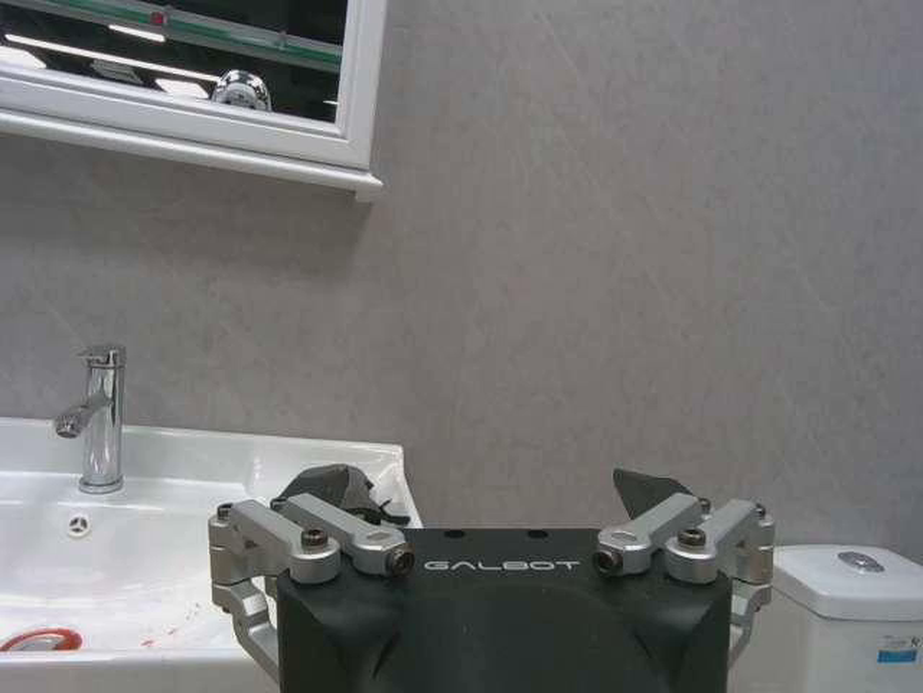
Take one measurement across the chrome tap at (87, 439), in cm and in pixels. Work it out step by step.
Real size ≈ 18.8 cm
Edges: (86, 491), (91, 347)
Apparent size = √((91 - 86)² + (491 - 347)²) = 144 px
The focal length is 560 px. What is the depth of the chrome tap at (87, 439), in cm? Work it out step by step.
Depth = focal length × real size / apparent size = 560 × 18.8 / 144 = 73.1 cm
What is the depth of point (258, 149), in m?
0.686
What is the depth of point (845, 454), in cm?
106.2
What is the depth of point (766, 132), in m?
0.946
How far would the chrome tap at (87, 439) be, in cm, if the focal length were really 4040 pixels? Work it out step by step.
Depth = focal length × real size / apparent size = 4040 × 18.8 / 144 = 527.4 cm
